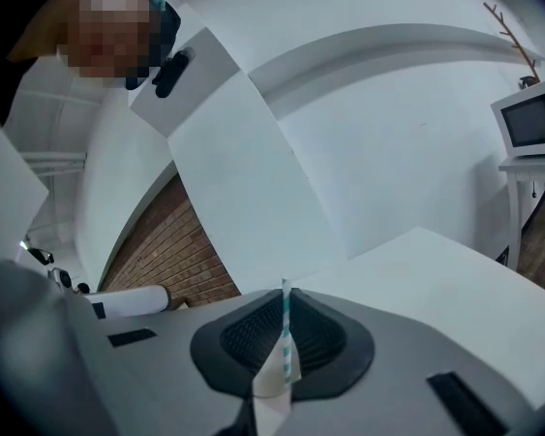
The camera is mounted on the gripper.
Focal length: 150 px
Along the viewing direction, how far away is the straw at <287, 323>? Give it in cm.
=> 9.9 cm
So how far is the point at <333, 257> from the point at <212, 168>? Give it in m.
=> 0.469 m
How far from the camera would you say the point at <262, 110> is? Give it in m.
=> 0.372 m
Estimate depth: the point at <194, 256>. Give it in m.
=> 0.802 m
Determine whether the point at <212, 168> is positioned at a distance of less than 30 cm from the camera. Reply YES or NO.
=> NO
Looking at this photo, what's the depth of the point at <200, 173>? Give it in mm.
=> 473 mm
